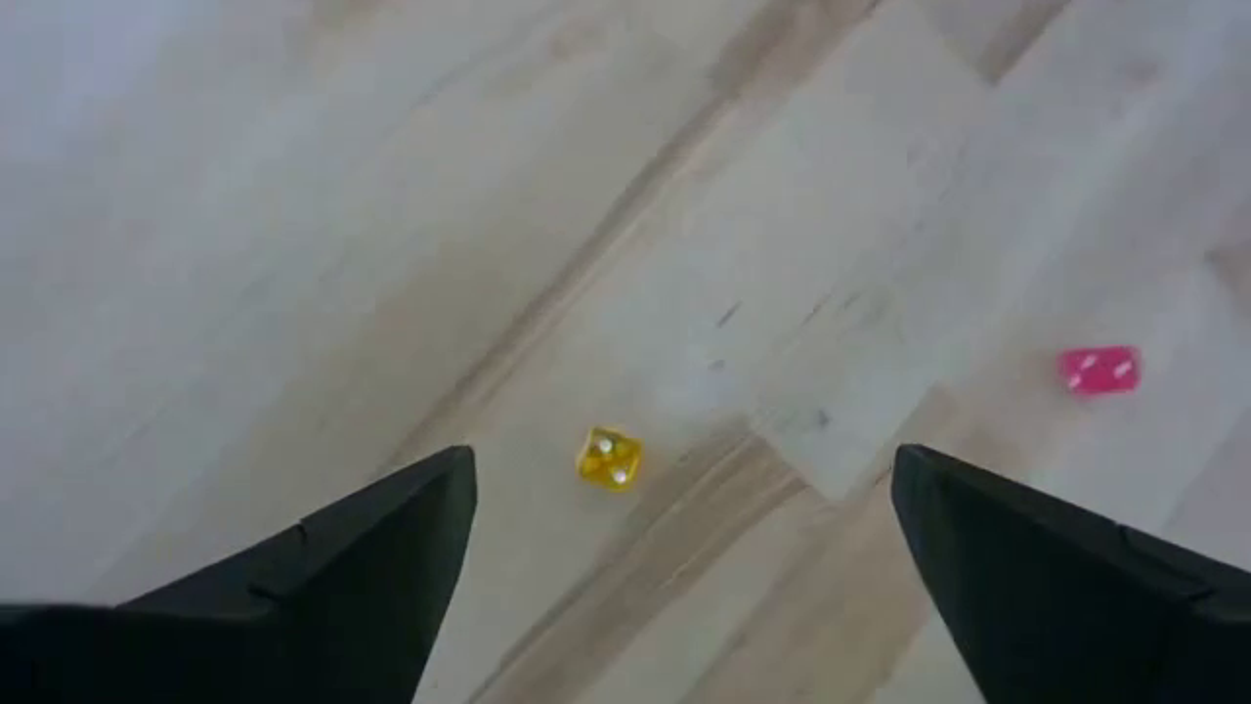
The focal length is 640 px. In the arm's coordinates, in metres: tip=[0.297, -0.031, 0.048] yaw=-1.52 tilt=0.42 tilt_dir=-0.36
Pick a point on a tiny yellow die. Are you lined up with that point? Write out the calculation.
Tiny yellow die: pixel (610, 458)
Spot straight below the gripper: (632, 438)
Gap right in the image ≈ -0.006 m
Gap up in the image ≈ -0.006 m
Image right, in the arm's axes = (cos(yaw), sin(yaw)) = (cos(-1.52), sin(-1.52)) = (0.051, -0.999)
Image up, in the arm's axes = (-sin(yaw), cos(yaw)) = (0.999, 0.051)
Move = gap right · image right + gap up · image up = -0.006 · (0.051, -0.999) + (-0.006) · (0.999, 0.051) = (-0.006, 0.006) m
Target = tip + move = (0.297, -0.031) + (-0.006, 0.006) = (0.291, -0.025) m
Distance to move = √((-0.006)² + 0.006²) = 0.008 m
Lined up (within 0.02 m)? 0.008 < 0.02, so yes
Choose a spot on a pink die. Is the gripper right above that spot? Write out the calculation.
Pink die: pixel (1101, 370)
Spot straight below the gripper: (632, 438)
Gap right in the image ≈ 0.136 m
Gap up in the image ≈ 0.016 m
Image right, in the arm's axes = (cos(yaw), sin(yaw)) = (cos(-1.52), sin(-1.52)) = (0.051, -0.999)
Image up, in the arm's axes = (-sin(yaw), cos(yaw)) = (0.999, 0.051)
Move = gap right · image right + gap up · image up = 0.136 · (0.051, -0.999) + 0.016 · (0.999, 0.051) = (0.023, -0.135) m
Target = tip + move = (0.297, -0.031) + (0.023, -0.135) = (0.320, -0.166) m
Distance to move = √(0.023² + (-0.135)²) = 0.137 m
Lined up (within 0.02 m)? 0.137 ≥ 0.02, so no
